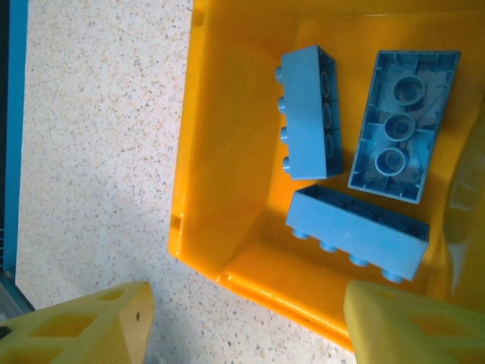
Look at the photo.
Query: What is the length of the blue brick at pixel [411, 81] at its widest or tallest, whichever is longer?
Result: Approx. 2.5 in
Query: The blue brick at pixel [411, 81] vs the orange-yellow container at pixel [233, 191], which is nearer the lens?
Result: The blue brick
Query: Tell me the distance between the blue brick at pixel [411, 81] and the orange-yellow container at pixel [233, 191].
Result: Approx. 4.0 in
